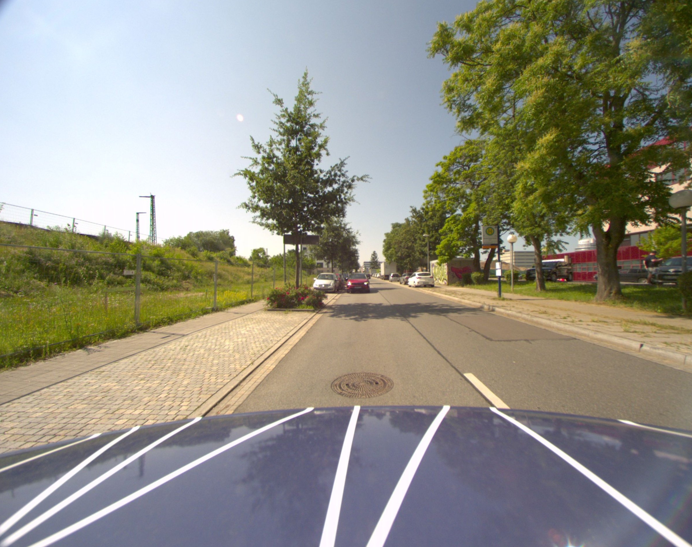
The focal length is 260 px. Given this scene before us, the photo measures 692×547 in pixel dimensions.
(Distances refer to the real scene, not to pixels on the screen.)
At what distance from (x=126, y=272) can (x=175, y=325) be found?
15.3m

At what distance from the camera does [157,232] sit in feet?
178

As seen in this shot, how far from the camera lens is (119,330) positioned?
6566 mm

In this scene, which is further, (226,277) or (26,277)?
(226,277)

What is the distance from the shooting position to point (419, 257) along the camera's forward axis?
126 ft

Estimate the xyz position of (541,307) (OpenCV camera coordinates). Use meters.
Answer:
(7.77, 1.34, 10.12)

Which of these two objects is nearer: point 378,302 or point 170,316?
point 170,316

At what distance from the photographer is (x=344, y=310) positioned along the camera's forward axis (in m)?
12.0

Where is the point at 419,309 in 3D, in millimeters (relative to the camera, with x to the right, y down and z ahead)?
(3183, 1565, 11165)

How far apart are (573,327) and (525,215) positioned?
761 centimetres

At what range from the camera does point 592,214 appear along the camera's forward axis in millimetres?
8367

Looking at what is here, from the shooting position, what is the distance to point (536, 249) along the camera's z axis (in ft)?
47.5

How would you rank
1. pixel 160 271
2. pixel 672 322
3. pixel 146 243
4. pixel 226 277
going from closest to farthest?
pixel 672 322 → pixel 160 271 → pixel 226 277 → pixel 146 243

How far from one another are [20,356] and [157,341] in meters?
2.11

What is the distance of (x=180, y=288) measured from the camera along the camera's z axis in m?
21.7

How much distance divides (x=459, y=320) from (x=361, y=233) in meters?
19.3

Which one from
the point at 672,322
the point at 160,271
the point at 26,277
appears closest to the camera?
the point at 672,322

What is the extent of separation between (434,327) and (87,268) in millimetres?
20460

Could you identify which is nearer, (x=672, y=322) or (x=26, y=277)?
(x=672, y=322)

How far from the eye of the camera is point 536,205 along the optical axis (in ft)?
34.4

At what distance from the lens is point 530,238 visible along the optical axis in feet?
44.5

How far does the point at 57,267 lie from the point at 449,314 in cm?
2039

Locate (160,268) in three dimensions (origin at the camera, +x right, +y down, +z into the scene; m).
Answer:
(-15.20, -0.36, 22.51)
